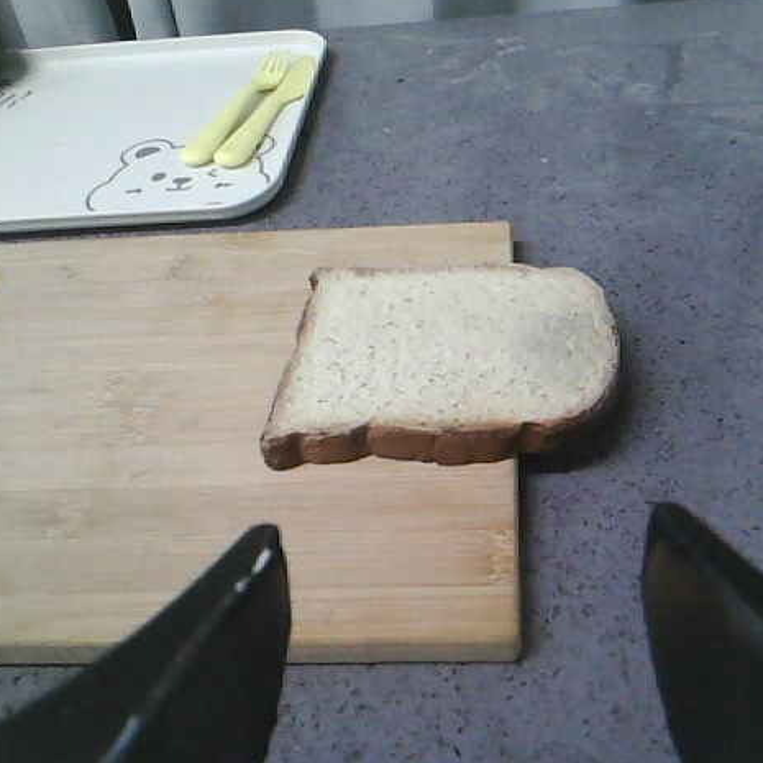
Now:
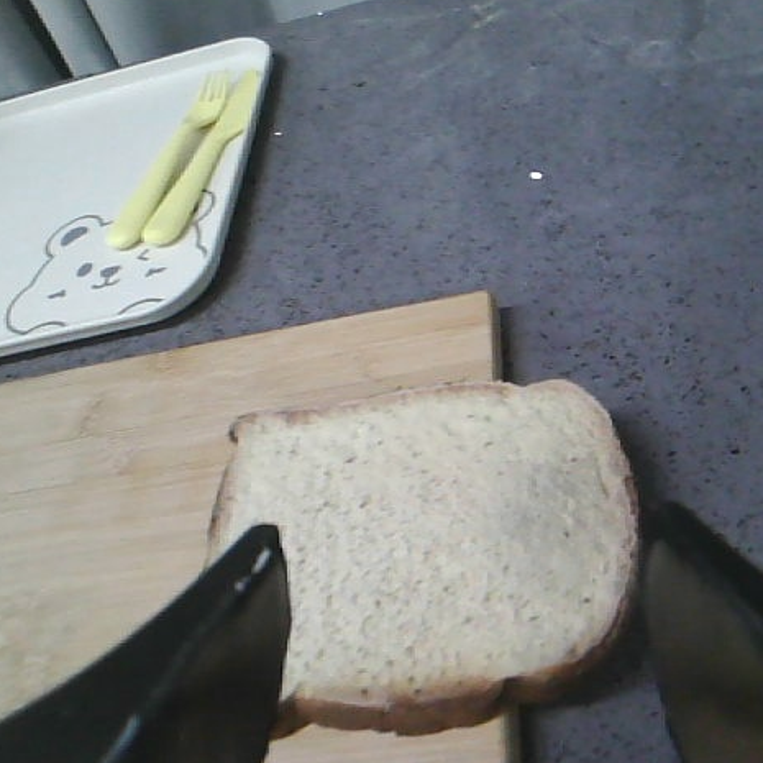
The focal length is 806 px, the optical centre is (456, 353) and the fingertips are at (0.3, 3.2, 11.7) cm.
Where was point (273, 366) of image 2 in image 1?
[334, 250]
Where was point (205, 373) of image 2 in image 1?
[278, 249]
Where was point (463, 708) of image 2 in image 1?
[492, 438]
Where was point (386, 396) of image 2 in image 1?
[436, 266]
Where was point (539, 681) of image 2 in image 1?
[545, 427]
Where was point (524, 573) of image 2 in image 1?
[538, 371]
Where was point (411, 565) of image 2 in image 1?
[455, 361]
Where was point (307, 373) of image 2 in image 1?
[363, 257]
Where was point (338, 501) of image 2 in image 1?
[399, 323]
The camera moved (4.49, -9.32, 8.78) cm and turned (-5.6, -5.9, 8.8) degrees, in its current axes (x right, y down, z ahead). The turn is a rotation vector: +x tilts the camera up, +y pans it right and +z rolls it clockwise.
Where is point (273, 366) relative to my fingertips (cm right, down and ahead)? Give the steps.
Match in image 1: (334, 250)
Lens distortion: small
Corrected for the turn = (334, 250) rotated by (5.6, 5.9, -8.8) degrees = (396, 184)
Disparity in y = 184 - 366 = -182 px
Pixels from centre = 184 - 353 = -169 px
Depth = (focal length * move down - pixels from centre * move ahead) / disparity = (806 * (-9.32) - (-169) * 8.78) / (-182) = (-7511.92 - (-1483.82)) / (-182) = -6028.1 / (-182) = 33.1 cm
Right of the camera = (x - centre x) * depth / focal length = (273 - 456) * 33.1 / 806 = -7.5 cm
Down from the camera = (y - centre y) * depth / focal length = (366 - 353) * 33.1 / 806 = 0.5 cm
From the fingertips = (right, down, depth) - fingertips = (-7.5, 0.5, 33.1) - (0.3, 3.2, 11.7) = (-7.8, -2.7, 21.4) cm
Between the fingers? no
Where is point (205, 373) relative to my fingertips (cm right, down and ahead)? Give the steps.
Match in image 1: (278, 249)
Lens distortion: small
Corrected for the turn = (278, 249) rotated by (5.6, 5.9, -8.8) degrees = (341, 193)
Disparity in y = 193 - 373 = -180 px
Pixels from centre = 193 - 353 = -160 px
Depth = (focal length * move down - pixels from centre * move ahead) / disparity = (806 * (-9.32) - (-160) * 8.78) / (-180) = (-7511.92 - (-1404.8)) / (-180) = -6107.12 / (-180) = 33.9 cm
Right of the camera = (x - centre x) * depth / focal length = (205 - 456) * 33.9 / 806 = -10.6 cm
Down from the camera = (y - centre y) * depth / focal length = (373 - 353) * 33.9 / 806 = 0.8 cm
From the fingertips = (right, down, depth) - fingertips = (-10.6, 0.8, 33.9) - (0.3, 3.2, 11.7) = (-10.9, -2.4, 22.2) cm
Between the fingers? no
